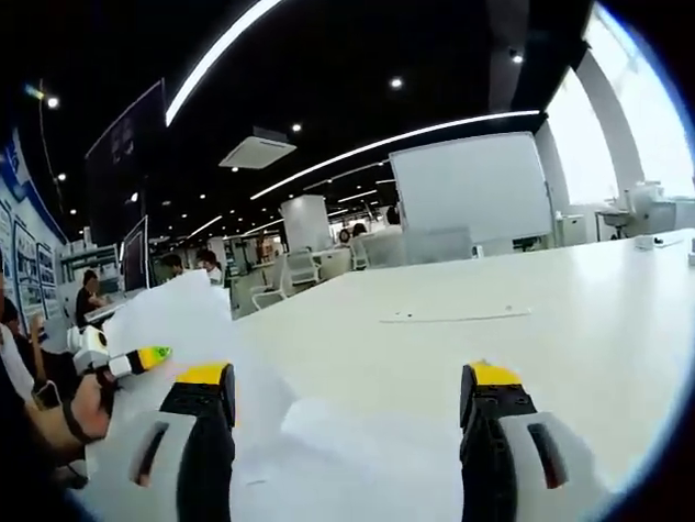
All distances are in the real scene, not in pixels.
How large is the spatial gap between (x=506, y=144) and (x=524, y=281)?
0.976 m

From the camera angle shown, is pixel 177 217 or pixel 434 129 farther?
pixel 177 217

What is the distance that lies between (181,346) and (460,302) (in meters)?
0.501

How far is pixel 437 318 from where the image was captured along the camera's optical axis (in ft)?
1.300

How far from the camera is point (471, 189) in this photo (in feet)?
3.521

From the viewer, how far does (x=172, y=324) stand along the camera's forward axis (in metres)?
0.253

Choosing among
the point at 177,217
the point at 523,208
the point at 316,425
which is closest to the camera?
the point at 316,425

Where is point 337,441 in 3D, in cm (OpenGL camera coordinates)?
(-0.9, -16.2, -16.2)

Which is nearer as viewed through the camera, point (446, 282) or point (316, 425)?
point (316, 425)

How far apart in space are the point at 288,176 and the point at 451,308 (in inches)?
192.09

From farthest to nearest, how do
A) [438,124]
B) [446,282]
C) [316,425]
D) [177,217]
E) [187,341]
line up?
[177,217]
[438,124]
[446,282]
[187,341]
[316,425]

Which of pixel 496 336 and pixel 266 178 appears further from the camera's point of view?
pixel 266 178

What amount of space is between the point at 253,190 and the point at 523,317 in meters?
5.400

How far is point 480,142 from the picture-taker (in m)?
1.004

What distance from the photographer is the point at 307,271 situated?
140.80 inches

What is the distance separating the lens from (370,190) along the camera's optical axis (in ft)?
16.577

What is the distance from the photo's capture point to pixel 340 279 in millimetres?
1035

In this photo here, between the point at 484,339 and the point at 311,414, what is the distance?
252mm

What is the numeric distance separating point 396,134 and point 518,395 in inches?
177.12

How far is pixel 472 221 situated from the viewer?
3.606 ft

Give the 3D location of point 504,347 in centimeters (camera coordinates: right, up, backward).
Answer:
(20.7, -11.4, -23.8)

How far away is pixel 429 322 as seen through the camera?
1.279 ft

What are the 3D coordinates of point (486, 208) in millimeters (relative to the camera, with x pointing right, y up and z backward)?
(746, 285, -1057)
